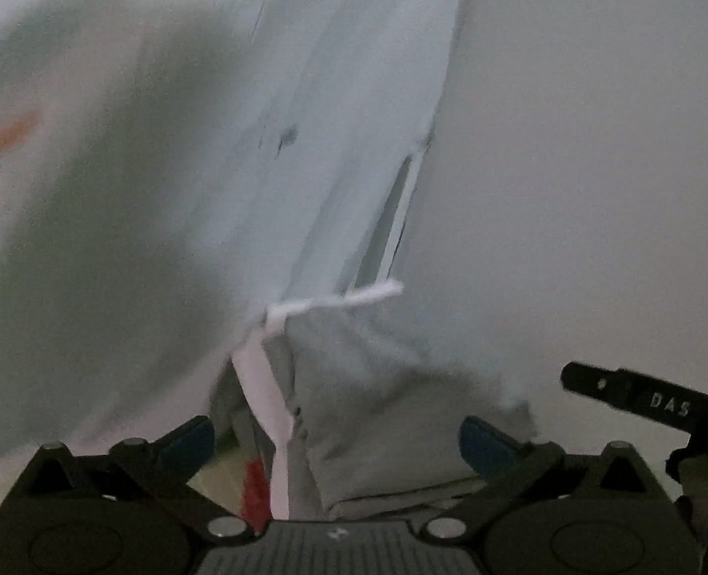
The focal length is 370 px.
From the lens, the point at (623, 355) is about 32 cm away.
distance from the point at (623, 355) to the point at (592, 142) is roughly 24 cm
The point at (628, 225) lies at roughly 31 cm from the camera.
